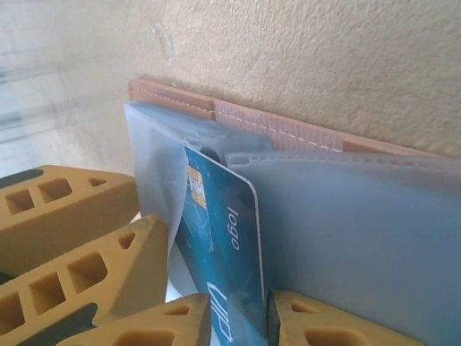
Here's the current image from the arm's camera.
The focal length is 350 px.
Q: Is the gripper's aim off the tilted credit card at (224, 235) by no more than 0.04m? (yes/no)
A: yes
